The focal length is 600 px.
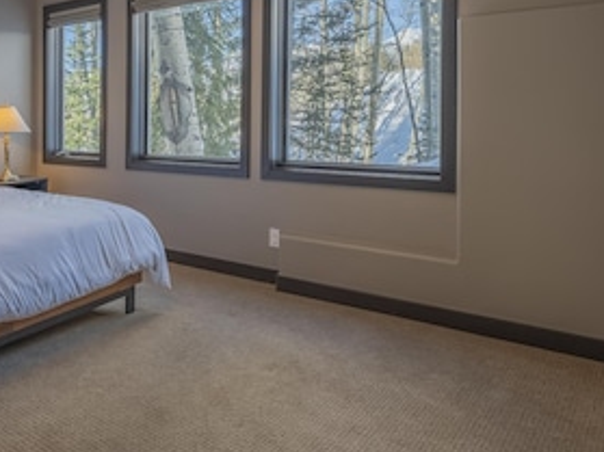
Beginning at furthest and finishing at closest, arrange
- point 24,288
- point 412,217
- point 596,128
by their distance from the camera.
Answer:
point 412,217 > point 596,128 > point 24,288

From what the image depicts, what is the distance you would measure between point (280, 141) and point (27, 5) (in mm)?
2883

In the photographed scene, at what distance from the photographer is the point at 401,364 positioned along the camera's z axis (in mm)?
3129

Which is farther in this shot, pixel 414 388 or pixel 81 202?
pixel 81 202

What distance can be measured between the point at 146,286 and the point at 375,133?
181cm

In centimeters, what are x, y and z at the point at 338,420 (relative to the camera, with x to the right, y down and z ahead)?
(11, 73, 255)

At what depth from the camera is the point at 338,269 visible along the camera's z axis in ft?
12.9

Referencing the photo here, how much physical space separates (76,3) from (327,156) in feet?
8.78

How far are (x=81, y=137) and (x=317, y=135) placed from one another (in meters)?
2.36

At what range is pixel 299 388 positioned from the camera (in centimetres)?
278

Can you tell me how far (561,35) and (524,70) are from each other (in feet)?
0.72

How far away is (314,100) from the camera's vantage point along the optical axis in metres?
4.04

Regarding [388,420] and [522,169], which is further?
[522,169]

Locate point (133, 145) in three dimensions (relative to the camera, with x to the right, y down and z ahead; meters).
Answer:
(-1.40, -0.66, 4.76)

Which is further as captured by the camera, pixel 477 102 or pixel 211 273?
pixel 211 273

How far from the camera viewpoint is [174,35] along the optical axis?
4.56 m

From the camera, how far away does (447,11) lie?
3.45m

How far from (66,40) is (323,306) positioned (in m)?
3.38

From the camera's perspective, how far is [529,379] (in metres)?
3.08

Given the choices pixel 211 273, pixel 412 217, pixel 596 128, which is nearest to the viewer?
pixel 596 128

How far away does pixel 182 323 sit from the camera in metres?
3.43

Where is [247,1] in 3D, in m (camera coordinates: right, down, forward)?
(-0.38, -1.58, 4.05)

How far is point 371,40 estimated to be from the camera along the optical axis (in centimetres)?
378
